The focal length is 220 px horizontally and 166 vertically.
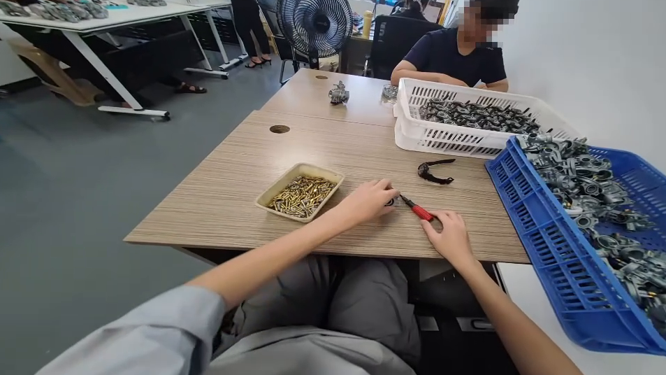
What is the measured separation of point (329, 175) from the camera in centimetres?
57.2

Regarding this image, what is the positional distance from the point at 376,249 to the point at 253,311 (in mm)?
329

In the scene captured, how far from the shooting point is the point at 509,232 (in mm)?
479

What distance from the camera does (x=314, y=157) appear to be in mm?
1226

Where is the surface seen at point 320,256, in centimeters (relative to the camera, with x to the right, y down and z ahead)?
(-3.0, 26.2, 65.7)

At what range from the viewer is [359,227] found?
19.76 inches

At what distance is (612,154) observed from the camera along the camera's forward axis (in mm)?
604

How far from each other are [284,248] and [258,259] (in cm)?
2.6

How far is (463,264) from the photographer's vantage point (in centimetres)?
37.0

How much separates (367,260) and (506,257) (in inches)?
14.16

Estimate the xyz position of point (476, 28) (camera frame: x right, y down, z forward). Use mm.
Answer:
(714, -1057, 962)

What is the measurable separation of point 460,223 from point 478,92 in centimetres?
106.2

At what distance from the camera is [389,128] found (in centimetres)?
104.7

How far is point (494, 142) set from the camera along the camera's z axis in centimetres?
62.4

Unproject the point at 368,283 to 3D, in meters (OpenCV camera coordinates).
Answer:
(0.094, 0.331, 0.575)

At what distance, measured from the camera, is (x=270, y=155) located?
4.339ft
